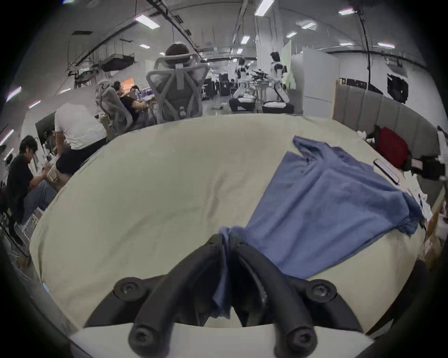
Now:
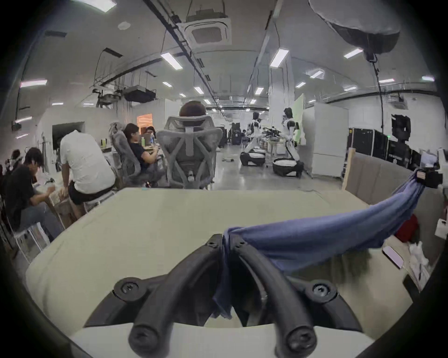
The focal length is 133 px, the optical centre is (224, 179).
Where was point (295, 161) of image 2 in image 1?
[284, 103]
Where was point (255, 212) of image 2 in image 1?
[239, 123]
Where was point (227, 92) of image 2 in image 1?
[210, 44]
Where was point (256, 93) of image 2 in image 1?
[242, 42]
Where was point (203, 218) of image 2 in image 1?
[190, 131]
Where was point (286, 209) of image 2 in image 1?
[270, 121]
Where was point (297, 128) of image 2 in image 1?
[286, 71]
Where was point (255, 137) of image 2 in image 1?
[242, 82]
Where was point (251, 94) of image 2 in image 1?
[237, 44]
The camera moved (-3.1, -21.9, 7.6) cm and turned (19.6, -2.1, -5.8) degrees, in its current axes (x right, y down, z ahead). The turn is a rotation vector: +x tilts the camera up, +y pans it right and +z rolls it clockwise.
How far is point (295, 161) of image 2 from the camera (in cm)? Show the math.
In image 1: (284, 103)
Lens distortion: too large to triangulate
Depth: about 269.1 cm
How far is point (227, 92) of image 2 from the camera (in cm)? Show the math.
In image 1: (210, 44)
Lens distortion: too large to triangulate
Depth: about 649.9 cm
